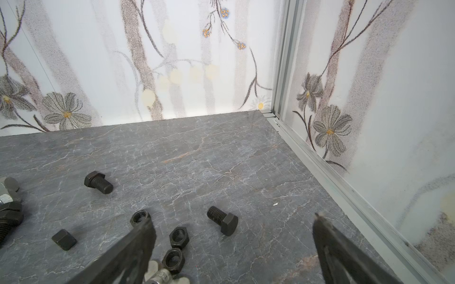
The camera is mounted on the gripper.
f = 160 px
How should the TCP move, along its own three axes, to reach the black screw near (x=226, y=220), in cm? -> The gripper should go 0.6 cm left, 8.8 cm down and 7.1 cm forward.
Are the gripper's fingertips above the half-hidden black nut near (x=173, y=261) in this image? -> Yes.
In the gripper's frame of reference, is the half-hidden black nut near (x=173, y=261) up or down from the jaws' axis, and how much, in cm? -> The gripper should go 11.1 cm down.
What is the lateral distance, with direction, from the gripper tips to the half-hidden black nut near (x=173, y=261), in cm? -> About 6.6 cm left.
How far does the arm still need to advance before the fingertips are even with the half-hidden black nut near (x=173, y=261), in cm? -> 4.0 cm or so.
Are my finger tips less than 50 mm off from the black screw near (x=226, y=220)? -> No.
